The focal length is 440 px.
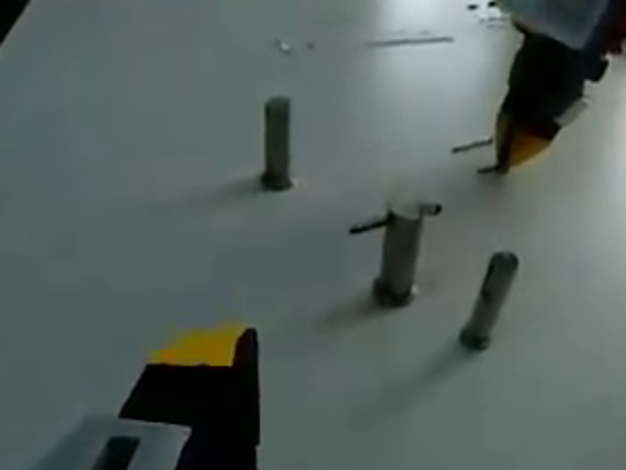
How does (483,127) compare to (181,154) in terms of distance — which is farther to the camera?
(483,127)

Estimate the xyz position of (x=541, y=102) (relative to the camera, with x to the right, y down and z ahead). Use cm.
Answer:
(17.5, -10.1, 29.7)

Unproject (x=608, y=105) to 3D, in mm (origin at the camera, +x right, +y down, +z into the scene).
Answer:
(401, -173, 486)

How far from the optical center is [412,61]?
0.543 m

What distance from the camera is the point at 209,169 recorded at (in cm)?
34.4

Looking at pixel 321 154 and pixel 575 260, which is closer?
pixel 575 260

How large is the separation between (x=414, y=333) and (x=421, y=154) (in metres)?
0.187

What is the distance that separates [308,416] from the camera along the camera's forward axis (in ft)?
0.657

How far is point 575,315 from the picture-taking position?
0.772ft

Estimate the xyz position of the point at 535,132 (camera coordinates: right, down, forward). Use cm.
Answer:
(17.5, -8.0, 30.9)

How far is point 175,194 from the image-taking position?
0.319 metres

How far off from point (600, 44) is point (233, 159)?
0.295 metres

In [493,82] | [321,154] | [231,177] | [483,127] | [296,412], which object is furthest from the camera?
[493,82]

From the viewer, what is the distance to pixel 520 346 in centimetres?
22.4

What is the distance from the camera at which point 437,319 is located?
242mm

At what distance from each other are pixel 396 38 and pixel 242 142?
0.373 m

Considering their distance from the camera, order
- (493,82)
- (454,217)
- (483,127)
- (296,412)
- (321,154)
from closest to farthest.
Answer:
(296,412), (454,217), (321,154), (483,127), (493,82)

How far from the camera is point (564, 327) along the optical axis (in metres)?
0.230

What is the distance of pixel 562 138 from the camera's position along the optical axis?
15.86 inches

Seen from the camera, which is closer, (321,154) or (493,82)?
(321,154)

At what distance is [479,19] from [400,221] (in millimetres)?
752

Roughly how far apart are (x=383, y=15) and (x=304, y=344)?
0.670 m

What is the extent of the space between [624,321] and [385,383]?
6.25 inches
